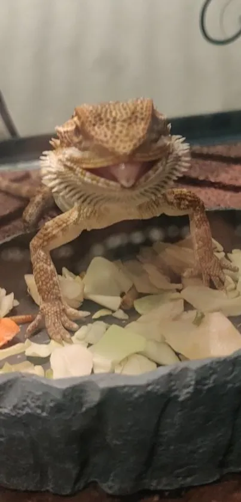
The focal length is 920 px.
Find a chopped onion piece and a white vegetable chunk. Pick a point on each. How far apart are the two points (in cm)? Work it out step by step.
Chopped onion piece: pixel (118, 344), depth ~ 33.4 cm
White vegetable chunk: pixel (71, 361), depth ~ 33.0 cm
Offset across the image ~ 1.8 cm
Depth offset = 33.4 - 33.0 = 0.4 cm
Straight-line distance = sqrt(offset across the image**2 + depth offset**2) = sqrt(1.8**2 + 0.4**2) = 1.8 cm
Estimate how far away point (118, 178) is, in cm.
30.4
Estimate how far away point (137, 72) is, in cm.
39.9
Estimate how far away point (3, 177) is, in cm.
39.2
